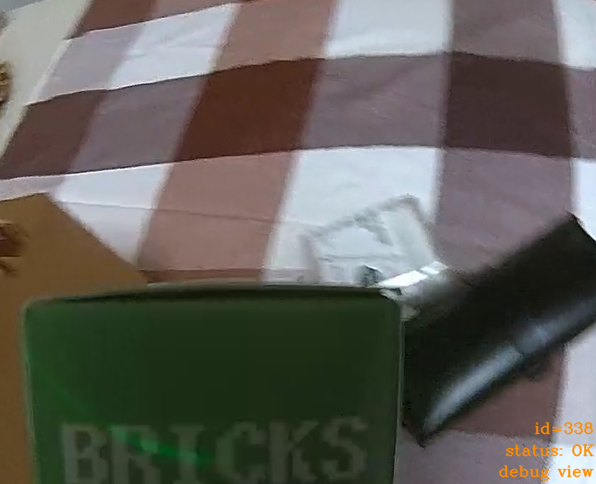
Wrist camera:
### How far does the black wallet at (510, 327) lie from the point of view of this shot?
27.1 cm.

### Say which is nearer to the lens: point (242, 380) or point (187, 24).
Point (242, 380).

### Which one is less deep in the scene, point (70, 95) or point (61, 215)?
Point (61, 215).

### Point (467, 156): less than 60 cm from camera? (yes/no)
Yes.

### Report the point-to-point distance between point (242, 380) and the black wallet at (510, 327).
24.5 cm.

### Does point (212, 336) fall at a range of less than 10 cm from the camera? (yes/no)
Yes.

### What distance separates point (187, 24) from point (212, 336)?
50.5 cm.

